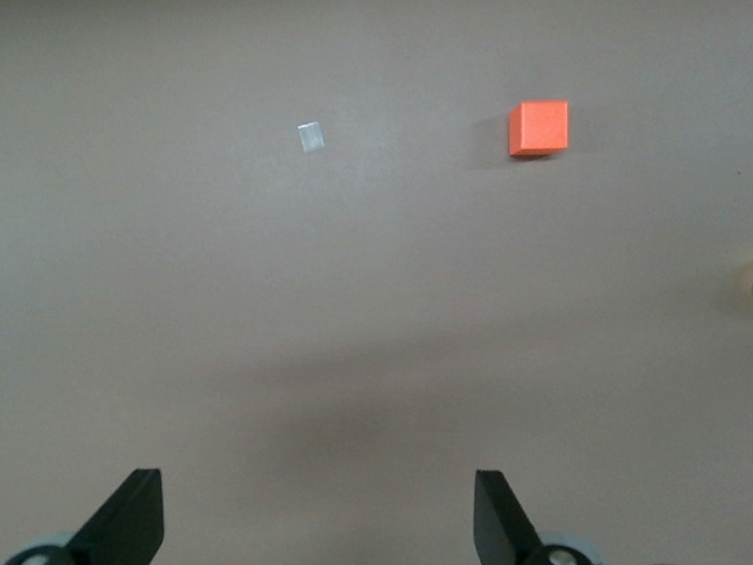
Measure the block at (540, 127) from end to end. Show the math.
Actual size: about 5.7 cm
Opposite edges: (510, 127), (567, 127)
Apparent size = 567 - 510 = 57 px
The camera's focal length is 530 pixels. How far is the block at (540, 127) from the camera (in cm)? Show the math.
Depth = focal length * actual size / apparent size = 530 * 5.7 / 57 = 53.0 cm
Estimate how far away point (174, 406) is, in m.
0.628
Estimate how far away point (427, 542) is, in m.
0.648
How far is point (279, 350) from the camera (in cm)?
62.1
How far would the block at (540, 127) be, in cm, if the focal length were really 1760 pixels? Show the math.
Depth = focal length * actual size / apparent size = 1760 * 5.7 / 57 = 176.0 cm
